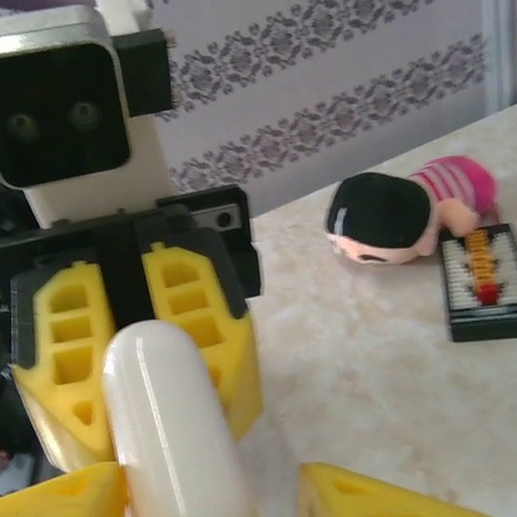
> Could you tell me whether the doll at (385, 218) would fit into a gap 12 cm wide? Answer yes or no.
Yes
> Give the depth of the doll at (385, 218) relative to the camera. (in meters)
About 0.463 m from the camera.
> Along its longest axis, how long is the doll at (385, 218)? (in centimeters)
Around 17.6 cm long.
